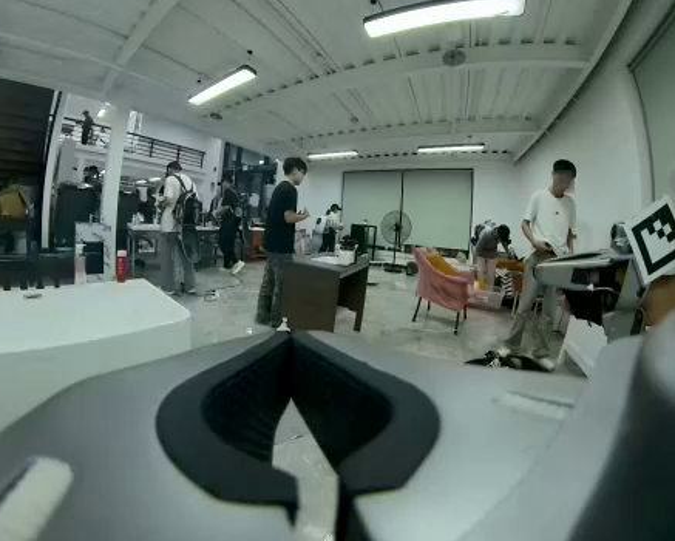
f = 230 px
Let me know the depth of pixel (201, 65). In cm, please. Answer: About 176.9 centimeters.
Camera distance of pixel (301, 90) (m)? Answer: About 2.404 meters.
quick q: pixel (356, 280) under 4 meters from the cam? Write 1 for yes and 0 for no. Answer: 1
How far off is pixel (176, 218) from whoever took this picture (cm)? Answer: About 223.8 centimeters.
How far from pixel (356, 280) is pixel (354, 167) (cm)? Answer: About 381.3 centimeters.
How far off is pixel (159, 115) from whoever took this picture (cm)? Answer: About 248.5 centimeters.
